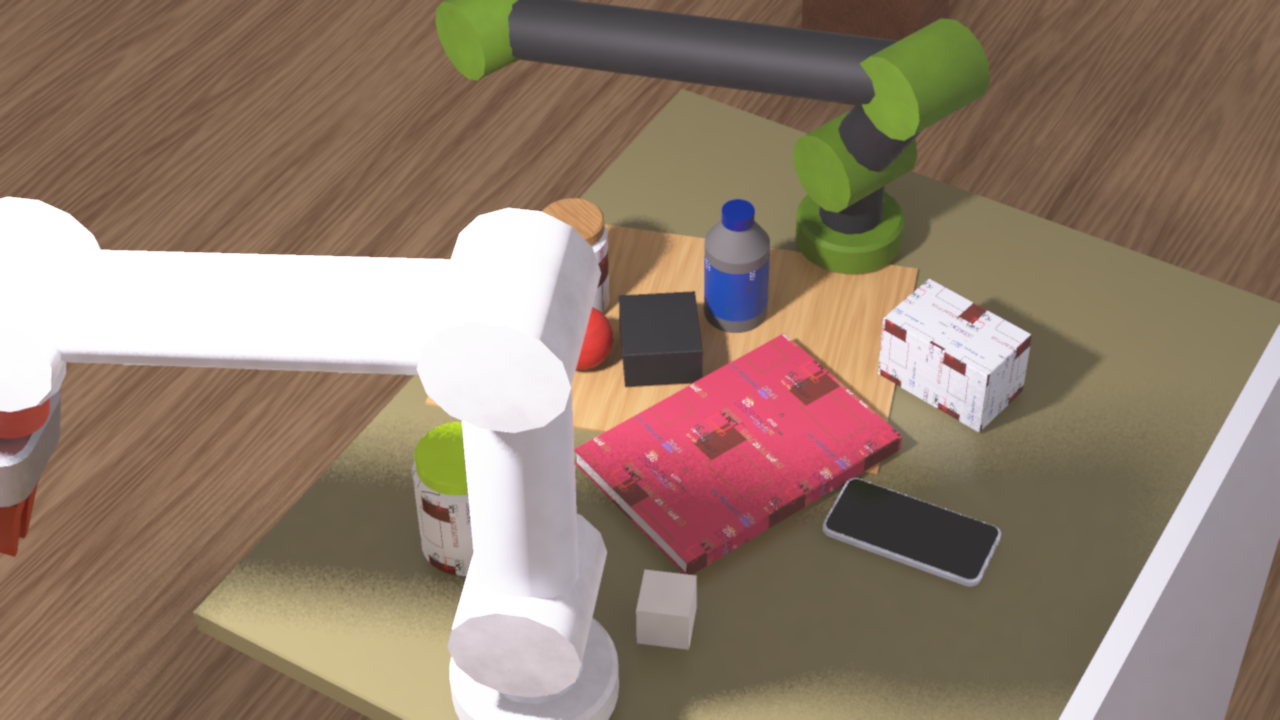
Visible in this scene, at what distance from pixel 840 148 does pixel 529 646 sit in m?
0.615

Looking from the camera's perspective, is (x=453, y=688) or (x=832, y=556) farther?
(x=832, y=556)

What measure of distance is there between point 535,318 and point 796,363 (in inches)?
24.35

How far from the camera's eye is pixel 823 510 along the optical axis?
6.142ft

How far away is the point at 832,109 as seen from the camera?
138.29 inches

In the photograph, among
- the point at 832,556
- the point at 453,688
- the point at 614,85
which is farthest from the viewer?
the point at 614,85

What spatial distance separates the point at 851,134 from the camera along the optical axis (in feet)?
6.473

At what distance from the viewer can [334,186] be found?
3393mm

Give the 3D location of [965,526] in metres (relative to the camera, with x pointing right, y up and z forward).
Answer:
(0.277, -0.142, 1.847)

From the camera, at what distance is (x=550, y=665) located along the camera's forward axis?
1.622 meters

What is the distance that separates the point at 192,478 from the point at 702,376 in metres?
1.206

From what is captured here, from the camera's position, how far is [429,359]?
55.41 inches

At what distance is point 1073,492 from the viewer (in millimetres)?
1883

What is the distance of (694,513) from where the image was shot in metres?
1.845

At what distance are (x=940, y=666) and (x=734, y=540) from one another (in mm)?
204

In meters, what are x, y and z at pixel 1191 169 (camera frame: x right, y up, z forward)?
(0.863, 0.298, 3.397)

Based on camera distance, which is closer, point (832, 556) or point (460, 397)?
point (460, 397)
